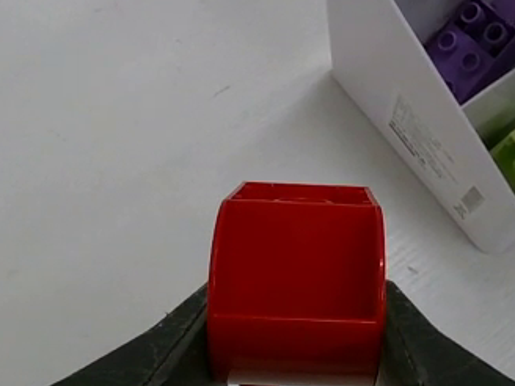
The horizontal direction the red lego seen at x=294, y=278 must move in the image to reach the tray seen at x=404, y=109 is right.
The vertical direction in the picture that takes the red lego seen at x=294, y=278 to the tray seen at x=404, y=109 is up.
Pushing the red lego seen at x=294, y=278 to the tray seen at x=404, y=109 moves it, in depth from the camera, farther
